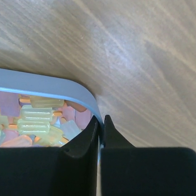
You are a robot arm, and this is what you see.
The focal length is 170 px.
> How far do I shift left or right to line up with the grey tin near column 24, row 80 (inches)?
Approximately 2.3 in to the left.
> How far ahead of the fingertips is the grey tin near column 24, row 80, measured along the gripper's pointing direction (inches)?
The grey tin near column 24, row 80 is 0.4 in ahead.
